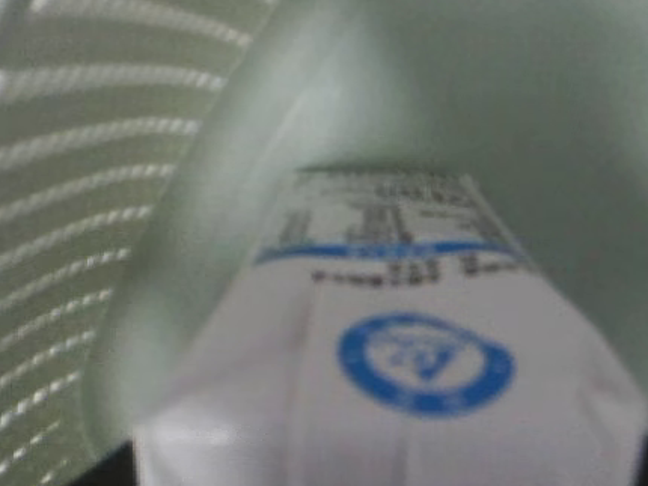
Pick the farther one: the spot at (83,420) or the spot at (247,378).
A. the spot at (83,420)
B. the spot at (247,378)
A
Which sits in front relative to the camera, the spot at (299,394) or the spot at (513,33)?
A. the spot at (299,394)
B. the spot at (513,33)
A
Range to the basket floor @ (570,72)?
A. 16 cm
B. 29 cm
A
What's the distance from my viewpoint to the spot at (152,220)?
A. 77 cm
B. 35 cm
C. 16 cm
C
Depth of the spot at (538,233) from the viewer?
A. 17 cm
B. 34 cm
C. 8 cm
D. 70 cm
A
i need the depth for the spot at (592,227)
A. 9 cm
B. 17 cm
B
